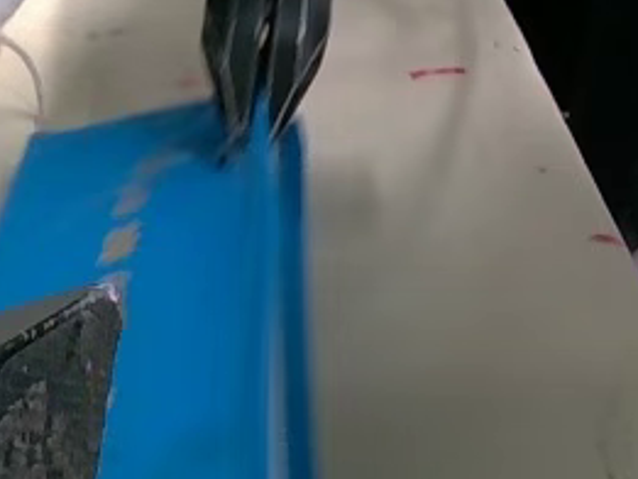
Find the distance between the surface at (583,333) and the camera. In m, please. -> Roughly 0.251 meters from the viewpoint.
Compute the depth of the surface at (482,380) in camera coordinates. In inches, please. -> Maybe 9.5 inches.
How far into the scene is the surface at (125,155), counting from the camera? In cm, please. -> Approximately 28.2 centimeters.
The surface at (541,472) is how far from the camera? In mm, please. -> It's roughly 222 millimeters from the lens.
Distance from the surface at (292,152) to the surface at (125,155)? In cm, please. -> My estimate is 5.2 centimeters.
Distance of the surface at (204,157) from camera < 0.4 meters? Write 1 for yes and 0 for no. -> 1
